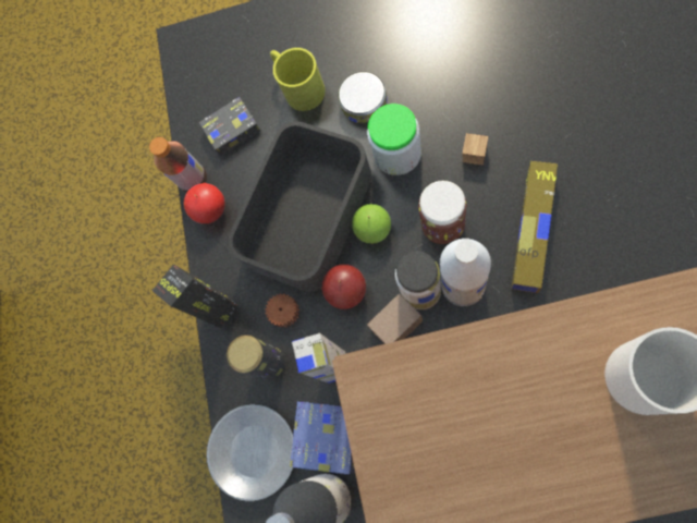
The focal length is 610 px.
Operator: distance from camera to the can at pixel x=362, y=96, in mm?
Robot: About 1067 mm.
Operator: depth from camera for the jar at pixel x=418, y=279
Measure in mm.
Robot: I'd say 865 mm.
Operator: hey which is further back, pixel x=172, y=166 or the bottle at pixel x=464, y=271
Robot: Pixel x=172, y=166 is farther.
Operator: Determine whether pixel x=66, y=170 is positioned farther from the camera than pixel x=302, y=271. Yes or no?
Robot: Yes
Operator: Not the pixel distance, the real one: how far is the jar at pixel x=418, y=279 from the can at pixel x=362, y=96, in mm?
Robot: About 381 mm.
